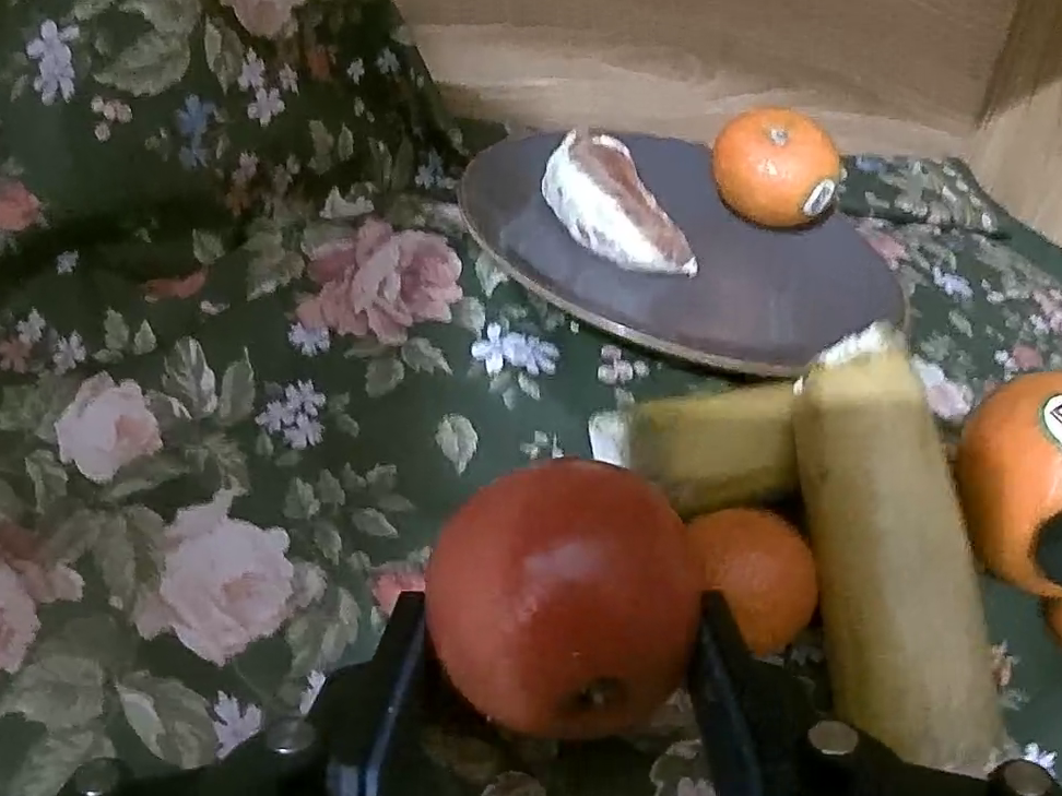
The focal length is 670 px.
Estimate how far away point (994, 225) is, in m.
0.396
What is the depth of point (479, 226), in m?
0.231
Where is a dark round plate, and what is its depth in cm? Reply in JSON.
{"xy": [767, 297], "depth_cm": 26.1}
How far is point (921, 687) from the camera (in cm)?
11.2
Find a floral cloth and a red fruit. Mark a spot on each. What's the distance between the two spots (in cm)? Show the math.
Floral cloth: pixel (141, 287), depth ≈ 19.9 cm
Red fruit: pixel (566, 583), depth ≈ 9.5 cm
Gap in the image plane ≈ 16.6 cm
Depth gap = 19.9 - 9.5 = 10.4 cm
Distance = √(gap in the image plane² + depth gap²) = √(16.6² + 10.4²) = 19.6 cm
